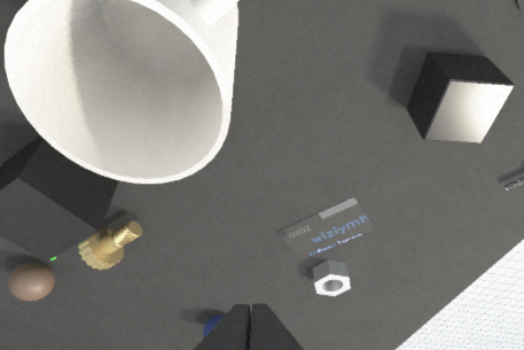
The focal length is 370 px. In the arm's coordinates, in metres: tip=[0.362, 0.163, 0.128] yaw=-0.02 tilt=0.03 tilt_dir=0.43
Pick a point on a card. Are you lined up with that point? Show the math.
Card: at (327, 228)
Going straight down, the gripper lands at: (252, 64)
Gap right in the picture ≈ 0.064 m
Gap up in the picture ≈ -0.168 m
Picture right, in the arm's axes = (cos(yaw), sin(yaw)) = (cos(-0.02), sin(-0.02)) = (1.000, -0.020)
Picture up, in the arm's axes = (-sin(yaw), cos(yaw)) = (0.020, 1.000)
Move = gap right × picture right + gap up × picture up = 0.064 × (1.000, -0.020) + (-0.168) × (0.020, 1.000) = (0.061, -0.169) m
New position = tip + move = (0.362, 0.163) + (0.061, -0.169) = (0.423, -0.006) m
Length of the move = √(0.061² + (-0.169)²) = 0.180 m
Lined up (within 0.02 m)? 0.180 ≥ 0.02, so no
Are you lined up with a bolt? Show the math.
Bolt: at (107, 246)
Going straight down, the gripper lands at: (252, 64)
Gap right in the picture ≈ -0.144 m
Gap up in the picture ≈ -0.151 m
Picture right, in the arm's axes = (cos(yaw), sin(yaw)) = (cos(-0.02), sin(-0.02)) = (1.000, -0.020)
Picture up, in the arm's axes = (-sin(yaw), cos(yaw)) = (0.020, 1.000)
Move = gap right × picture right + gap up × picture up = -0.144 × (1.000, -0.020) + (-0.151) × (0.020, 1.000) = (-0.147, -0.148) m
New position = tip + move = (0.362, 0.163) + (-0.147, -0.148) = (0.215, 0.015) m
Length of the move = √((-0.147)² + (-0.148)²) = 0.209 m
Lined up (within 0.02 m)? 0.209 ≥ 0.02, so no
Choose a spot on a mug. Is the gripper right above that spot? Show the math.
Mug: at (132, 61)
Going straight down, the gripper lands at: (252, 64)
Gap right in the picture ≈ -0.077 m
Gap up in the picture ≈ 0.006 m
Picture right, in the arm's axes = (cos(yaw), sin(yaw)) = (cos(-0.02), sin(-0.02)) = (1.000, -0.020)
Picture up, in the arm's axes = (-sin(yaw), cos(yaw)) = (0.020, 1.000)
Move = gap right × picture right + gap up × picture up = -0.077 × (1.000, -0.020) + 0.006 × (0.020, 1.000) = (-0.077, 0.008) m
New position = tip + move = (0.362, 0.163) + (-0.077, 0.008) = (0.285, 0.171) m
Length of the move = √((-0.077)² + 0.008²) = 0.077 m
Lined up (within 0.02 m)? 0.077 ≥ 0.02, so no
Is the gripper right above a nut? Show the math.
Nut: at (329, 273)
Going straight down, the gripper lands at: (252, 64)
Gap right in the picture ≈ 0.069 m
Gap up in the picture ≈ -0.221 m
Picture right, in the arm's axes = (cos(yaw), sin(yaw)) = (cos(-0.02), sin(-0.02)) = (1.000, -0.020)
Picture up, in the arm's axes = (-sin(yaw), cos(yaw)) = (0.020, 1.000)
Move = gap right × picture right + gap up × picture up = 0.069 × (1.000, -0.020) + (-0.221) × (0.020, 1.000) = (0.065, -0.222) m
New position = tip + move = (0.362, 0.163) + (0.065, -0.222) = (0.427, -0.059) m
Length of the move = √(0.065² + (-0.222)²) = 0.231 m
Lined up (within 0.02 m)? 0.231 ≥ 0.02, so no
